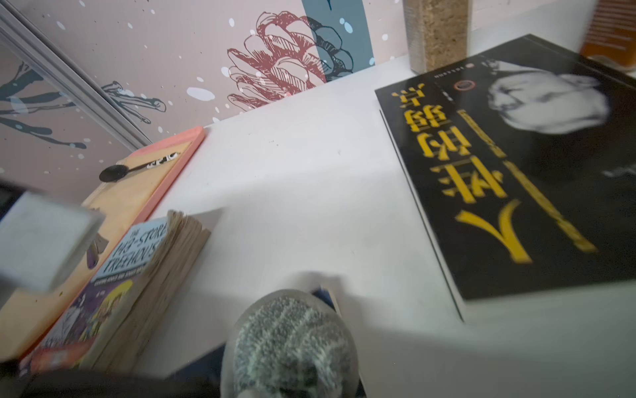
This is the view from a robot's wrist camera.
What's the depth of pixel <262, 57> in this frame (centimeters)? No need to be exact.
Approximately 41 centimeters.
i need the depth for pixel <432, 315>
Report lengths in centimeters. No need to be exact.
Approximately 11 centimeters.
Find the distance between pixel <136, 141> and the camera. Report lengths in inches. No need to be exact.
Approximately 24 inches.
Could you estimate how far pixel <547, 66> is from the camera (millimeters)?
Approximately 178 millimeters.
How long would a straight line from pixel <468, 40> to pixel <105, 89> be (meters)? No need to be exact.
Approximately 0.72 meters.
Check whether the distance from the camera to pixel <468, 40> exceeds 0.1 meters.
Yes.
